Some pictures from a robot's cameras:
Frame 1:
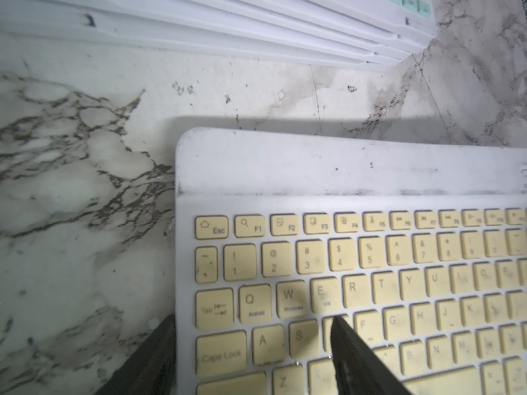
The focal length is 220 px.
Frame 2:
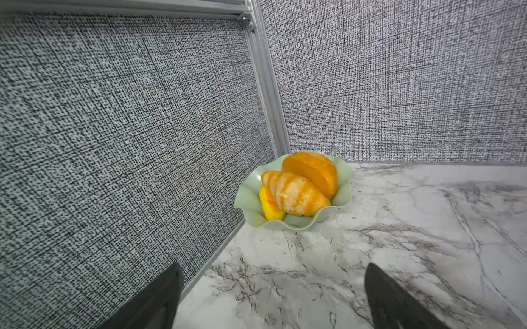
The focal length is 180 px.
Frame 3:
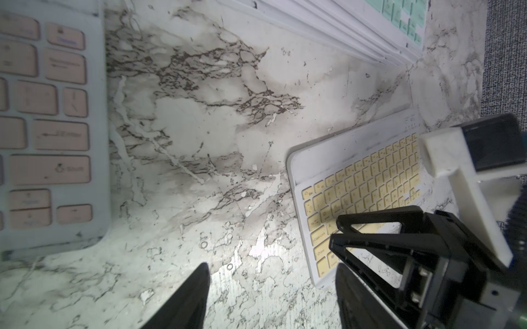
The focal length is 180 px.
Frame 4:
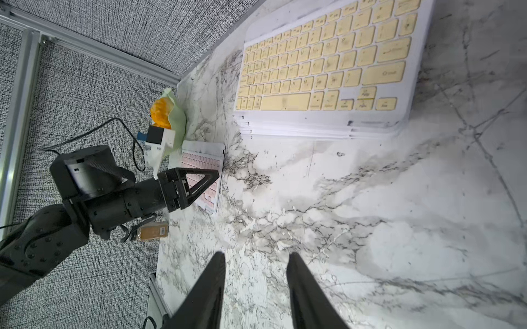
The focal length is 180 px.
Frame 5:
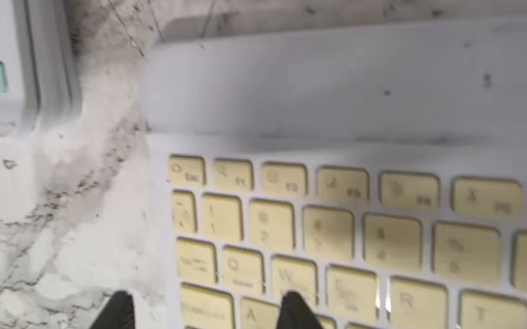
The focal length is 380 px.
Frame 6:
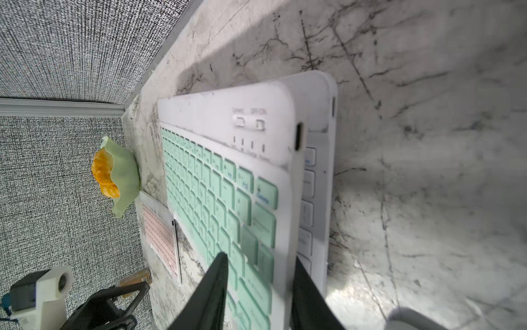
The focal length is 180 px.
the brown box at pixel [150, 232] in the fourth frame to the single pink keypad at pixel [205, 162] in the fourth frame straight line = 32.1 centimetres
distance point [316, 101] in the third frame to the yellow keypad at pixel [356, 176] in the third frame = 10.4 centimetres
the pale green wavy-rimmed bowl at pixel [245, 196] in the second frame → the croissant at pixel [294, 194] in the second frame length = 9.6 centimetres
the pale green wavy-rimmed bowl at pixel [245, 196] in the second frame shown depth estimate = 34.1 centimetres
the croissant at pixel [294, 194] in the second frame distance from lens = 29.6 centimetres
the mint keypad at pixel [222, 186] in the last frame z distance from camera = 11.3 centimetres
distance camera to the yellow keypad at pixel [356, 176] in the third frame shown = 22.9 centimetres
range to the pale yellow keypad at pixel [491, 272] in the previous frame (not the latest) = 11.4 centimetres
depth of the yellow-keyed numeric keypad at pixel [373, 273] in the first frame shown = 10.4 centimetres
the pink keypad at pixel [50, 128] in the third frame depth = 9.6 centimetres
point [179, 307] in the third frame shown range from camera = 6.9 centimetres
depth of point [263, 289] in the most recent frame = 8.5 centimetres
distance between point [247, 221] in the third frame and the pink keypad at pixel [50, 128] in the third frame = 13.2 centimetres
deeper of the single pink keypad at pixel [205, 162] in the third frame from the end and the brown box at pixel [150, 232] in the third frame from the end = The brown box
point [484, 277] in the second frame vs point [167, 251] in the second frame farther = Point [167, 251] in the second frame
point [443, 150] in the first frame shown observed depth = 12.7 centimetres
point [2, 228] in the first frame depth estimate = 6.5 centimetres
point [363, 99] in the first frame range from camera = 13.9 centimetres
